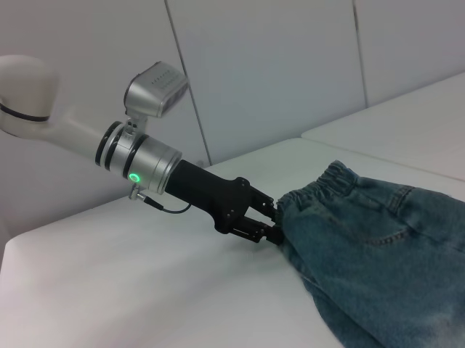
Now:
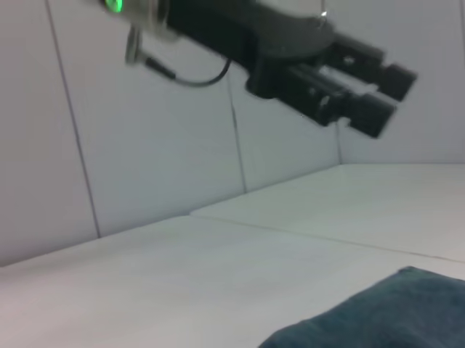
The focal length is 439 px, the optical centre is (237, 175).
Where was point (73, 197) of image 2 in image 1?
[184, 127]
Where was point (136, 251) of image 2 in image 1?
hidden
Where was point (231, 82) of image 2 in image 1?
out of view
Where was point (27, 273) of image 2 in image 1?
[147, 206]
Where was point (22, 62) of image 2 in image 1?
out of view
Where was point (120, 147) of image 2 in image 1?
[225, 71]
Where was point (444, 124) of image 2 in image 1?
out of view
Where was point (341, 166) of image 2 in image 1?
out of view
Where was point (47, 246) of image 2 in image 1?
hidden
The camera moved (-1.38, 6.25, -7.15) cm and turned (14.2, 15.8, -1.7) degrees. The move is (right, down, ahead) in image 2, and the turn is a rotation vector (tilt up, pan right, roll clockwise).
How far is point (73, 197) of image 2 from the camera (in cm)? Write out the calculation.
In image 1: (184, 127)
Lens distortion: small
Without the rotation = (184, 127) rotated by (-14.2, -15.8, 1.7) degrees = (52, 234)
Disparity in y = 234 - 197 = 37 px
Pixels from centre = 234 - 175 = 59 px
Depth = (focal length × move down - pixels from centre × move ahead) / disparity = (439 × 6.25 - 59 × (-7.15)) / 37 = (2743.75 - (-421.85)) / 37 = 3165.6 / 37 = 85.6 cm
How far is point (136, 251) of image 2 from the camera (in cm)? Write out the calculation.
In image 1: hidden, so can't triangulate
Depth ≈ 75.1 cm
